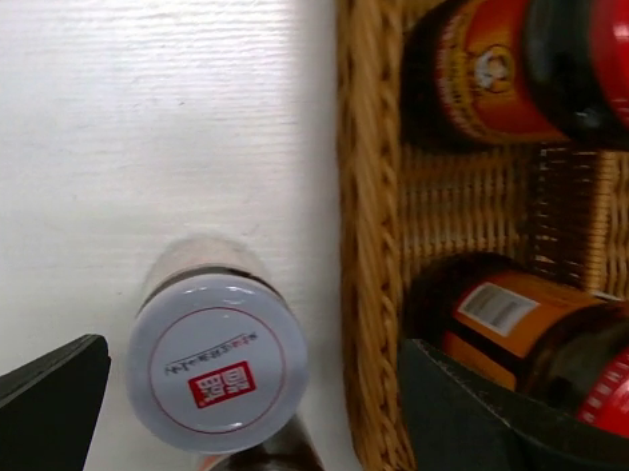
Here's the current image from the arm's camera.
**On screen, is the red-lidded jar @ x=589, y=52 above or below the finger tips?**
Above.

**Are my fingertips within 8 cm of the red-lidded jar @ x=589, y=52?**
No.

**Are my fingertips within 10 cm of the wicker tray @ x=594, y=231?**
No.

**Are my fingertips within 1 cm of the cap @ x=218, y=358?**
No.

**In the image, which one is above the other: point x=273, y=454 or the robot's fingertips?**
The robot's fingertips.

